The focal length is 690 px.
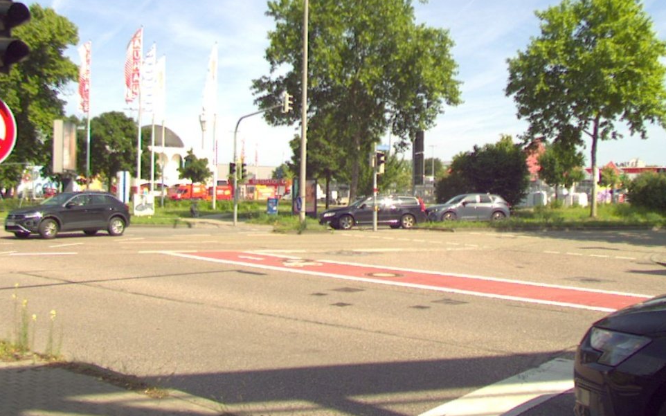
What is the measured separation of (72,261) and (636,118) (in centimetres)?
3577

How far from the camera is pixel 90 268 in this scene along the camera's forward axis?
1445cm

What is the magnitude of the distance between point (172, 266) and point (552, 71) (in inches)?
1221

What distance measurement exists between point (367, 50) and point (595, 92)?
13.3 meters

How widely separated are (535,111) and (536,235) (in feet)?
62.4

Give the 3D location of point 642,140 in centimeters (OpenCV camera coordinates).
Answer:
(1850, -395, 4120)

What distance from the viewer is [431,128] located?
39.4m

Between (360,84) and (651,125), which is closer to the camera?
(360,84)

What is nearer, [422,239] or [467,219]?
[422,239]

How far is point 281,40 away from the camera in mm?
35608

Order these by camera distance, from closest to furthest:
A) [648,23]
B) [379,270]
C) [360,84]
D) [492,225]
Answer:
1. [379,270]
2. [492,225]
3. [360,84]
4. [648,23]

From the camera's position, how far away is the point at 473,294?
10766 mm

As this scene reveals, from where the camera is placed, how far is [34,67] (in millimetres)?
60893

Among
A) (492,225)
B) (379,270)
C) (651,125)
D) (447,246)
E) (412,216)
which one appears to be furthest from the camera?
(651,125)

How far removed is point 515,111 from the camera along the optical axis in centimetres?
4033

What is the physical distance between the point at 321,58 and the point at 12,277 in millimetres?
22582

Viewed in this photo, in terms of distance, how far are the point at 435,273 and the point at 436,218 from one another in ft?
66.6

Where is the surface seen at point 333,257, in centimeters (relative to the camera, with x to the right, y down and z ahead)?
(2, 122, 1778)

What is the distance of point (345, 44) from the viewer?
38.4 m

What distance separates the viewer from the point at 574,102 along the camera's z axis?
3772 centimetres

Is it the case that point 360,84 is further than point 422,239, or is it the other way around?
point 360,84

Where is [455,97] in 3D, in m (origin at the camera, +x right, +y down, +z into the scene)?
(6.80, -5.92, 37.78)

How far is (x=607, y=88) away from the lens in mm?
36339
